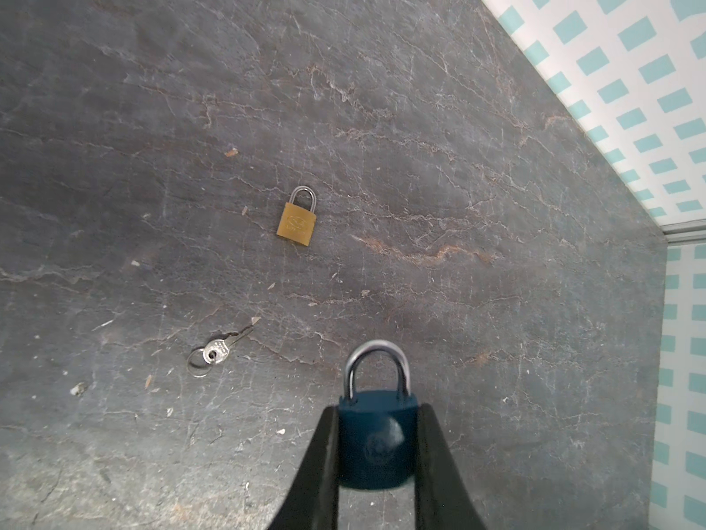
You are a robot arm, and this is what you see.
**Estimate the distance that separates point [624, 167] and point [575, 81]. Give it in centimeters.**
Around 20.2 cm, point to point.

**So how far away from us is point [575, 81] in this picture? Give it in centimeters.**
Looks like 42.1 cm.

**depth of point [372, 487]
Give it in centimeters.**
7.1 cm from the camera.

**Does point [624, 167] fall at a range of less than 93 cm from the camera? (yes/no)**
yes

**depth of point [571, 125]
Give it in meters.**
Approximately 0.416 m.

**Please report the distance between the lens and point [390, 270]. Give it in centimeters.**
26.5 cm.

